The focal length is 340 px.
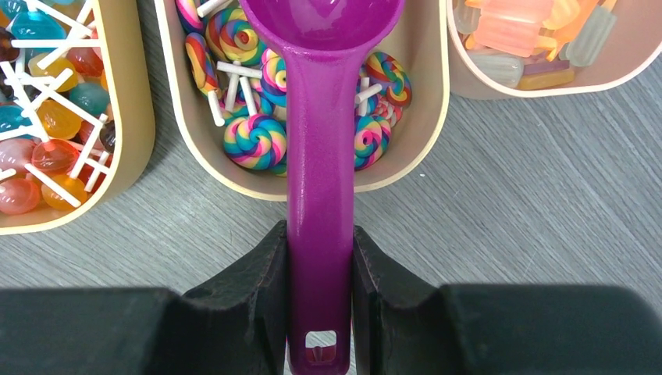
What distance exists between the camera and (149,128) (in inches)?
5.60

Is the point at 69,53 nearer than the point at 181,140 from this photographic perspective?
Yes

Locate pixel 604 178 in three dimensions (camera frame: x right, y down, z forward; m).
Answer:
(0.162, -0.008, 0.195)

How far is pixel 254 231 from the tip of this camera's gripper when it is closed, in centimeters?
4.3

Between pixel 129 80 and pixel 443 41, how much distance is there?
4.64 inches

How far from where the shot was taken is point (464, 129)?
0.179m

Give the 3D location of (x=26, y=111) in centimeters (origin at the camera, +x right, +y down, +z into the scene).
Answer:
(-11.8, -3.2, 13.1)

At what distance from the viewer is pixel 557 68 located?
157mm

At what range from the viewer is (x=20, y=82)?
0.389 feet

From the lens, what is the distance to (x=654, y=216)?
0.669ft

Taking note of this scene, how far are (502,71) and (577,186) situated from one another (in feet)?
0.304

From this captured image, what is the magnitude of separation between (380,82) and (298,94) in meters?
0.056

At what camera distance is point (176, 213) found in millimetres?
167

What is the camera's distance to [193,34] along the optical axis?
0.131m

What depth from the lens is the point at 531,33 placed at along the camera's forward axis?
0.149 metres

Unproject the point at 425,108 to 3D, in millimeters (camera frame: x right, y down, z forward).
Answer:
(41, -35, 141)

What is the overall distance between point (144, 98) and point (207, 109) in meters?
0.025

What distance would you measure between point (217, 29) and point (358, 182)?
86 mm

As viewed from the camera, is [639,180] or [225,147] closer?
[225,147]

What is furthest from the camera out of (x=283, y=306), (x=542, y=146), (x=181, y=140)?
(x=542, y=146)

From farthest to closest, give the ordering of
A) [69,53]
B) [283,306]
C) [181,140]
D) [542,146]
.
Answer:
1. [542,146]
2. [181,140]
3. [69,53]
4. [283,306]

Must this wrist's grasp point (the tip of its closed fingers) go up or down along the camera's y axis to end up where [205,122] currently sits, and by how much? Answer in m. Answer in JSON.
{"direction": "up", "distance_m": 0.047}

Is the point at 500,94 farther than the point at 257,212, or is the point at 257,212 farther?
the point at 257,212

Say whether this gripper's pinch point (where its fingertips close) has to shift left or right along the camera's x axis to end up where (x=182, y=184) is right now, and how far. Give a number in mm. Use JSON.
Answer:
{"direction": "left", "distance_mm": 68}

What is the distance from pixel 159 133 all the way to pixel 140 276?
0.241 feet

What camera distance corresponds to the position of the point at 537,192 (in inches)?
7.53

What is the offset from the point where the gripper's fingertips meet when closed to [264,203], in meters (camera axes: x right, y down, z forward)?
(-0.029, -0.012, 0.023)
